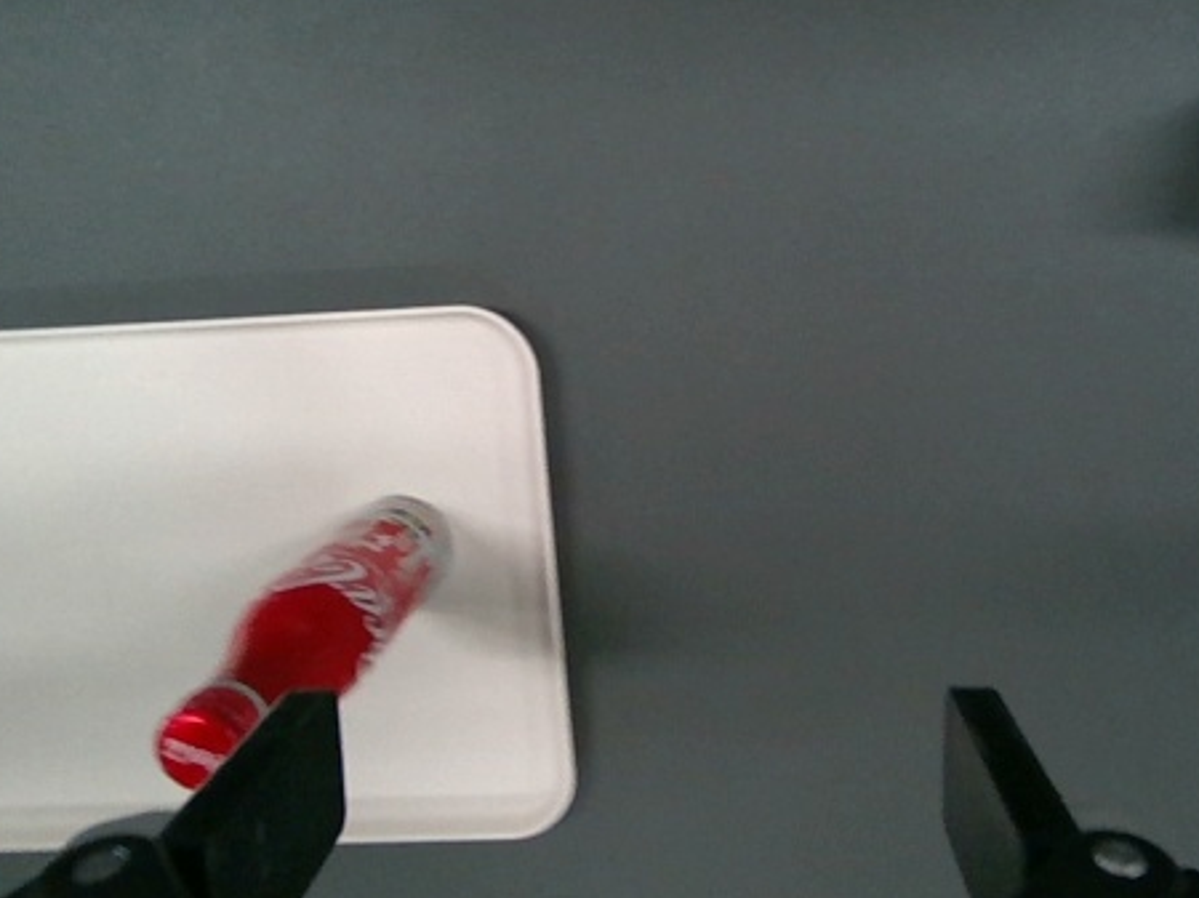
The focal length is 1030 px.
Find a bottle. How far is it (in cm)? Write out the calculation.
Position in the image: (307, 635)
Endpoints: (259, 598), (347, 687)
Apparent size = √((347 - 259)² + (687 - 598)²) = 125 px
Physical size ≈ 4.7 cm
Distance = focal length · physical size / apparent size = 1030 · 4.7 / 125 = 38.7 cm
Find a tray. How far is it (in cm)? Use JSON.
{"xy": [65, 507], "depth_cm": 49.5}
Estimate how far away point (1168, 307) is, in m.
0.463
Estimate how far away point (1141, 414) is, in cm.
47.1
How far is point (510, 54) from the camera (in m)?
0.455
